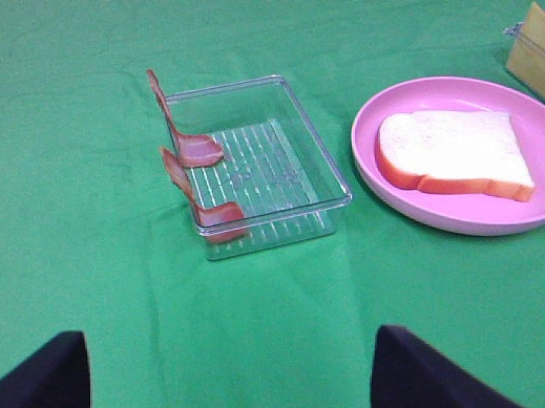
Q: gripper to the bacon @ column 198, row 149: go left or go right?
[a] right
[b] left
A: [b]
Q: gripper to the plate @ column 466, row 214: go left or go right?
[a] left
[b] right
A: [b]
Q: By how much should the gripper move forward to bring its tips level with the bacon @ column 198, row 149?
[a] 631 mm
[b] 434 mm
A: [b]
